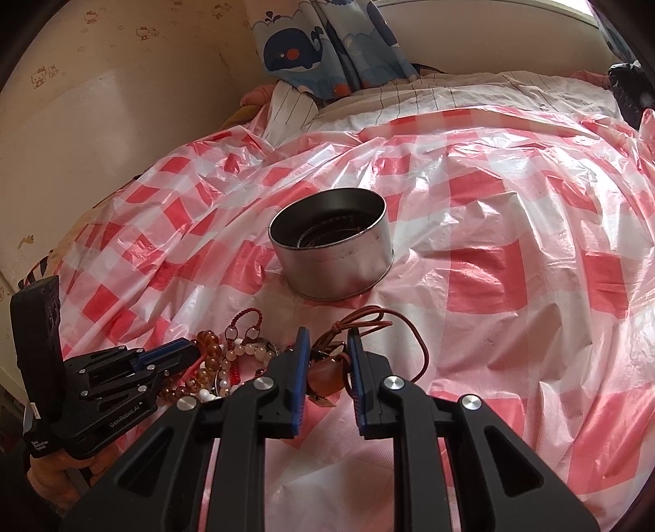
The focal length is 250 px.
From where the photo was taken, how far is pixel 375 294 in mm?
179

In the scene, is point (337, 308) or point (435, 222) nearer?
point (337, 308)

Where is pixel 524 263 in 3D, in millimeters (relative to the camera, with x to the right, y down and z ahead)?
(129, -8, 130)

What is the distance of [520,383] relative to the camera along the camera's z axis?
0.092 metres

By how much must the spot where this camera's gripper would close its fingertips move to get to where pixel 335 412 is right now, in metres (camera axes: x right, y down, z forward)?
(0.002, 0.043, 0.001)

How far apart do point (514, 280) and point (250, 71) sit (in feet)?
4.438

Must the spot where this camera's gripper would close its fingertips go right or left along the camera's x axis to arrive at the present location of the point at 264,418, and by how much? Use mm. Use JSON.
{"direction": "left", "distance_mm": 21}

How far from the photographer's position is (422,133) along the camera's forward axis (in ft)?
1.319

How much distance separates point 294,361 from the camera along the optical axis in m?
0.093

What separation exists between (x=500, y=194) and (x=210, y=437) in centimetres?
25.3

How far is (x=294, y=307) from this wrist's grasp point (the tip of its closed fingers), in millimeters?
80

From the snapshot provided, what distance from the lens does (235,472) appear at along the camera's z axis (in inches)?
1.64

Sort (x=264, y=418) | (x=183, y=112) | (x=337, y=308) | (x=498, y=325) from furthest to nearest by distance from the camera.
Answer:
(x=183, y=112) → (x=337, y=308) → (x=498, y=325) → (x=264, y=418)

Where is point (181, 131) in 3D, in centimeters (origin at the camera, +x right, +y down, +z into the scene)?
(-60.4, -59.0, 78.0)

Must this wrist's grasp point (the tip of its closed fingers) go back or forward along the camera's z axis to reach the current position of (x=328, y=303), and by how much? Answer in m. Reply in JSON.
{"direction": "forward", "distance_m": 0.066}

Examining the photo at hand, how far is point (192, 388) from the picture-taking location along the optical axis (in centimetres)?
15.6

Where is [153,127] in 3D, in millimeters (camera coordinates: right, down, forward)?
(-666, -562, 662)

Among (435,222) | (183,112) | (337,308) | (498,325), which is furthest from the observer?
(183,112)

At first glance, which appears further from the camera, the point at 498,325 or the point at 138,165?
the point at 138,165

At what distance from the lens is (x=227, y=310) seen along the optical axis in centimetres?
21.4

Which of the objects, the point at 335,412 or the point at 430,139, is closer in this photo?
the point at 335,412

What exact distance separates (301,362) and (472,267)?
0.135 m

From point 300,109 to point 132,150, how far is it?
61.9 centimetres

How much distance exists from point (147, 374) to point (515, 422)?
218 mm

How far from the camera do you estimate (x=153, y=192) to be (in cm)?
37.8

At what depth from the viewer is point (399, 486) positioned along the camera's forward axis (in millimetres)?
43

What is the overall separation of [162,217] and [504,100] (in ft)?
2.703
